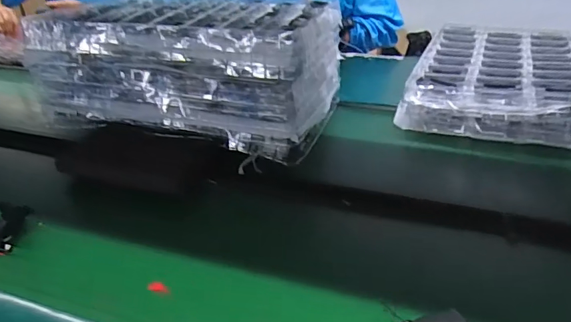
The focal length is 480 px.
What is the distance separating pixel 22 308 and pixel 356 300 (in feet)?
1.158

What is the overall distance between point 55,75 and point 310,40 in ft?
1.446

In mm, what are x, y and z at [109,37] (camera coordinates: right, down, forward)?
(-277, -194, 746)

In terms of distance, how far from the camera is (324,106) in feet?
2.787

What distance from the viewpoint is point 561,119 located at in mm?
755

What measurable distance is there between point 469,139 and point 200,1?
545 millimetres

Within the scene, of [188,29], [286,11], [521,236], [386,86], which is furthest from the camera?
[386,86]

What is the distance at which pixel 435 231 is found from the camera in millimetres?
605

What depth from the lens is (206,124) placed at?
30.26 inches

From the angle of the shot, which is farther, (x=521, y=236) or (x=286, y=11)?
(x=286, y=11)

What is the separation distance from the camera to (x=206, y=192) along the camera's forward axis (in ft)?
2.450

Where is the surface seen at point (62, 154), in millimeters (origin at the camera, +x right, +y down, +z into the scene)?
(-341, -10, 720)

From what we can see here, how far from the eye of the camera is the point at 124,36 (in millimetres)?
744

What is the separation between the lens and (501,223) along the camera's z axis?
2.016ft

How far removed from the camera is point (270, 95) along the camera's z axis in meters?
0.716

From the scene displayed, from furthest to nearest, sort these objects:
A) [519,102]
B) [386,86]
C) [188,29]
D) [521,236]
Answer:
[386,86]
[519,102]
[188,29]
[521,236]

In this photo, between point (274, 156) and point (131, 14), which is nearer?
point (274, 156)

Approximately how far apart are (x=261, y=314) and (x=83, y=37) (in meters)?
0.527

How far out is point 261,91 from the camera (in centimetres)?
71.6

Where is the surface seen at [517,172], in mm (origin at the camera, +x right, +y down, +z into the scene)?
(420, 21, 867)

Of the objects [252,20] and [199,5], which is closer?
[252,20]

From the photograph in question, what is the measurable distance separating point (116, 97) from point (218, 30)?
0.716 ft

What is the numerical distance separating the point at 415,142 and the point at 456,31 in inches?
16.65
